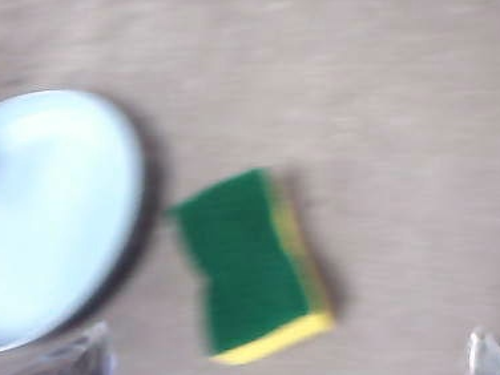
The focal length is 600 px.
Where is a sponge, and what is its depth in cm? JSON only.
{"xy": [266, 305], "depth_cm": 32.3}
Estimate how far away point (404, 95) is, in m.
0.382
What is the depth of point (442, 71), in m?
0.379
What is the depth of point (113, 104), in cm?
46.8
